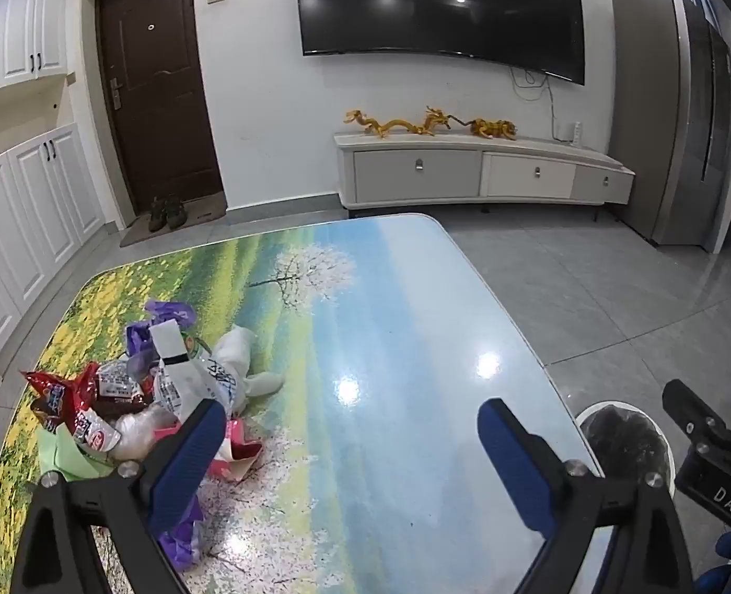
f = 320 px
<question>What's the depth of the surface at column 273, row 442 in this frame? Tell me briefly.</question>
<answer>About 20.1 cm.</answer>
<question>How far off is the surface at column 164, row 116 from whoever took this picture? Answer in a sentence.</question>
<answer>It's 162.0 cm away.</answer>
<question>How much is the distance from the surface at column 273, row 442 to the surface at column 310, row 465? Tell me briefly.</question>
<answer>Estimated: 3.2 cm.</answer>
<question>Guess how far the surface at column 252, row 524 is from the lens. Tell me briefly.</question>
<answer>Roughly 15.2 cm.</answer>
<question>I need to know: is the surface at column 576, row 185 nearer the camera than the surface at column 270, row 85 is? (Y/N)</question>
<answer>N.</answer>
